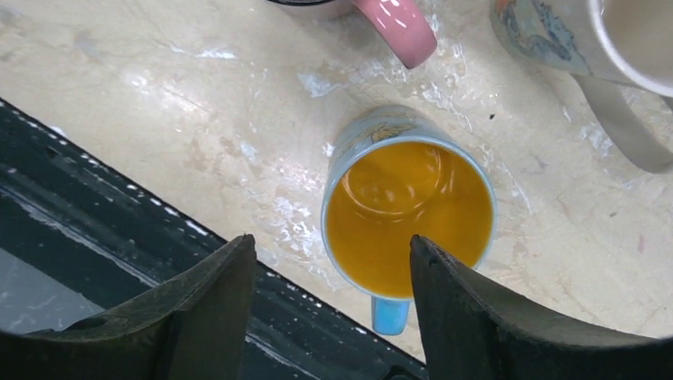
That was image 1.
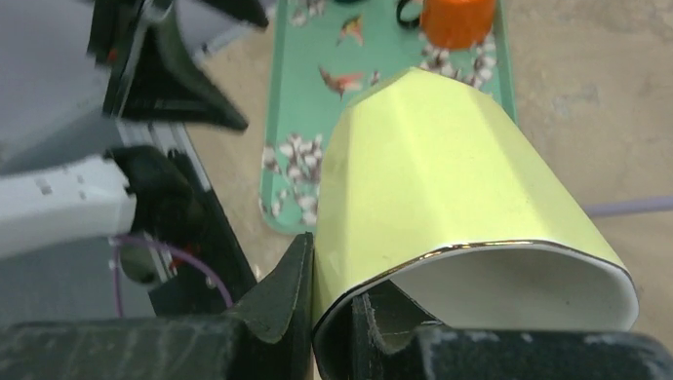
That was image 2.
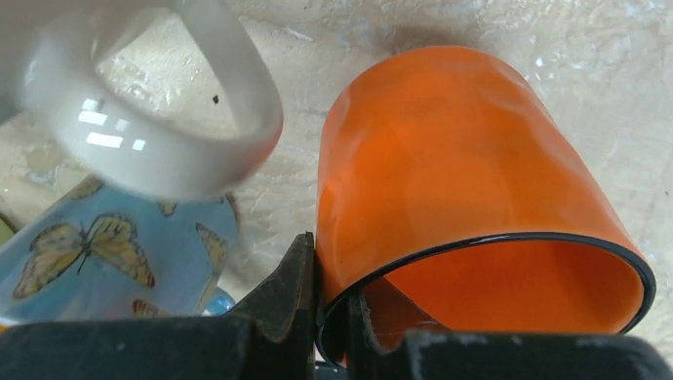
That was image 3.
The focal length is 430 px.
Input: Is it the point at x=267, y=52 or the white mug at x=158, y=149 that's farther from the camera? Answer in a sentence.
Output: The point at x=267, y=52 is deeper.
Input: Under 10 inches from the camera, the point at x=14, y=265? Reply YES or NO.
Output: YES
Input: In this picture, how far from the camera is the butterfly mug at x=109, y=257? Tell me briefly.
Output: About 6.1 inches from the camera.
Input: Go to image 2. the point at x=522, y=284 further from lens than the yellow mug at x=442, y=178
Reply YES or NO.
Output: YES
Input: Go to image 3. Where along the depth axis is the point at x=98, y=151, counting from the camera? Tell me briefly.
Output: About 2.9 inches from the camera.
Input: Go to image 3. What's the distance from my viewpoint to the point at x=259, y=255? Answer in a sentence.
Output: I'd estimate 10.0 inches.
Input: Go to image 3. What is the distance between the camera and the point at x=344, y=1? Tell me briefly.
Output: Around 6.8 inches.
